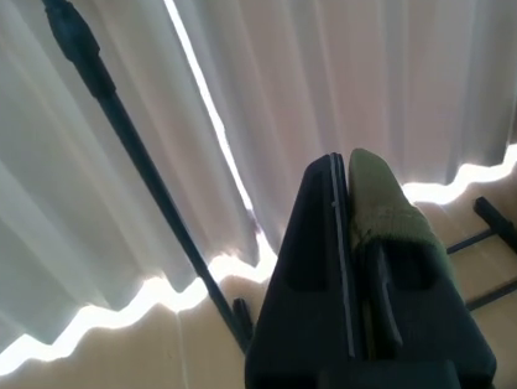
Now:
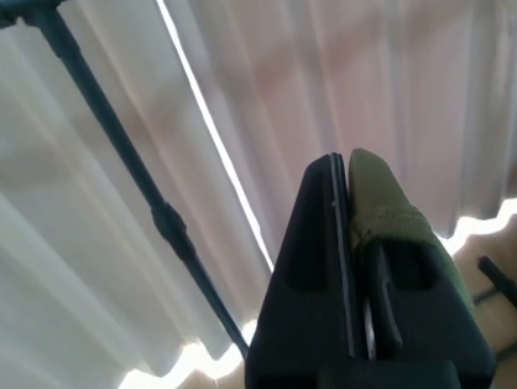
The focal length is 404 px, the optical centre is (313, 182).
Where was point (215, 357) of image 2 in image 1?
[178, 289]
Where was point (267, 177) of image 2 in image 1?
[236, 70]
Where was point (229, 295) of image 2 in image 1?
[195, 221]
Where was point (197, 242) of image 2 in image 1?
[155, 148]
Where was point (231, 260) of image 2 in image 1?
[196, 175]
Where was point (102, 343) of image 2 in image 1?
[48, 268]
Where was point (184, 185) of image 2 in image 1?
[137, 68]
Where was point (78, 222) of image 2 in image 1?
[7, 103]
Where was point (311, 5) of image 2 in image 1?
out of view
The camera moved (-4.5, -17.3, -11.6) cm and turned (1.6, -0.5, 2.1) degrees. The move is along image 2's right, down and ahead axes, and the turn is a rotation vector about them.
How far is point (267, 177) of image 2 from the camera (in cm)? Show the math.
Same point in image 1: (236, 70)
Lens distortion: small
Corrected for the turn = (236, 70) rotated by (-1.6, 0.5, -2.1) degrees = (236, 85)
Shift in y = 85 - 177 = -92 px
Pixels from centre = 85 - 182 = -97 px
Depth = (focal length * move down - pixels from centre * move ahead) / shift = (404 * (-17.3) - (-97) * (-11.6)) / (-92) = (-6989.2 - 1125.2) / (-92) = -8114.4 / (-92) = 88.2 cm
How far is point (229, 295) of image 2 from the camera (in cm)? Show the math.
Same point in image 1: (195, 221)
Lens distortion: small
Corrected for the turn = (195, 221) rotated by (-1.6, 0.5, -2.1) degrees = (200, 237)
Shift in y = 237 - 295 = -58 px
Pixels from centre = 237 - 182 = 55 px
Depth = (focal length * move down - pixels from centre * move ahead) / shift = (404 * (-17.3) - 55 * (-11.6)) / (-58) = (-6989.2 - (-638)) / (-58) = -6351.2 / (-58) = 109.5 cm
